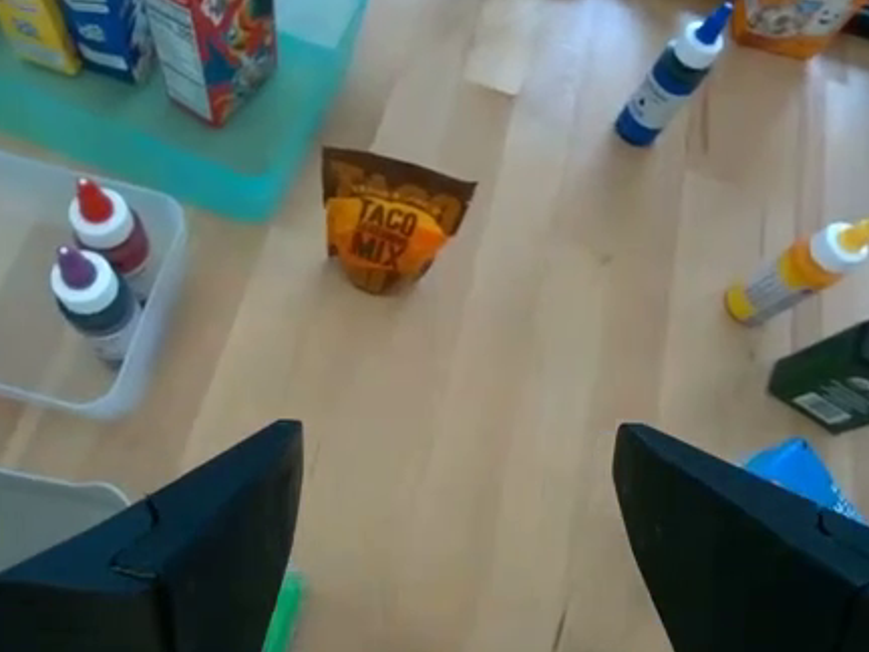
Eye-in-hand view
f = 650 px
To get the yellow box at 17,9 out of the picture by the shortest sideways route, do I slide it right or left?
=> left
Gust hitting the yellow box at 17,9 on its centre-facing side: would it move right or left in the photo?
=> left
